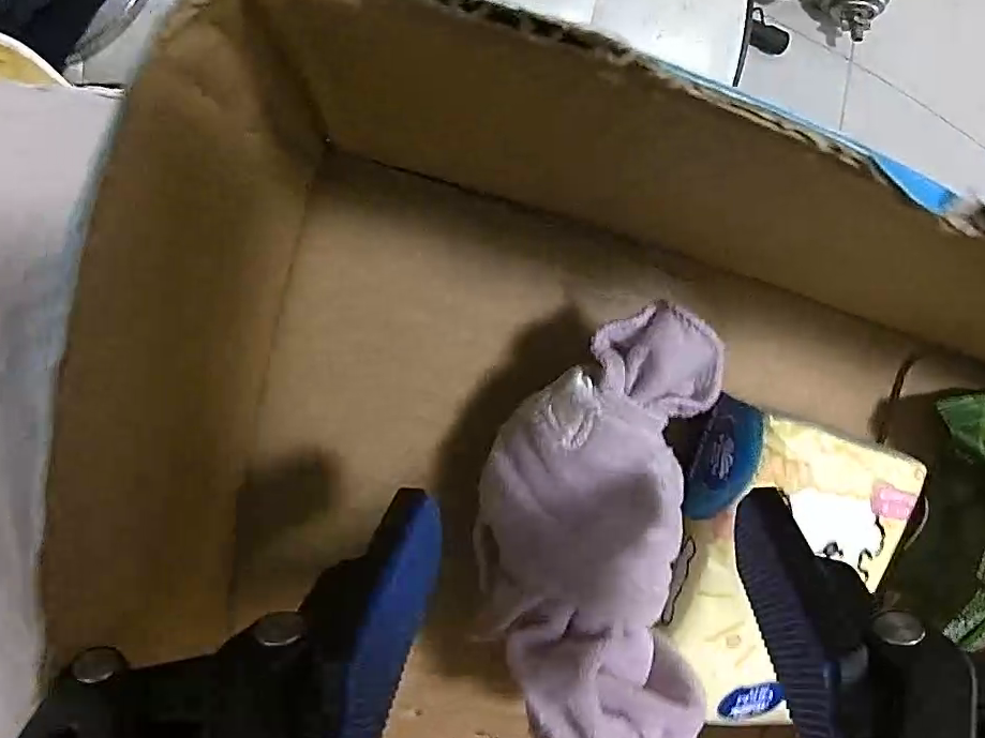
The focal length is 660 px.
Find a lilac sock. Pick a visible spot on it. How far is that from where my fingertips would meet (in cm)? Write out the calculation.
Where the fingertips would meet: pixel (583, 492), depth: about 13.1 cm
Lilac sock: pixel (596, 562), depth: about 13.9 cm
Ahead = object depth - fingertip depth = 13.9 - 13.1 = 0.8 cm
Right of the fingertips: about 0.3 cm
Down from the fingertips: about 1.9 cm
Distance = sqrt(ahead^2 + right^2 + down^2) = sqrt(0.8^2 + 0.3^2 + 1.9^2) = 2.1 cm
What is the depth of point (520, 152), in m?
0.118
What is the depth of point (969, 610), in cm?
18.8
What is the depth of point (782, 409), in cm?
20.4
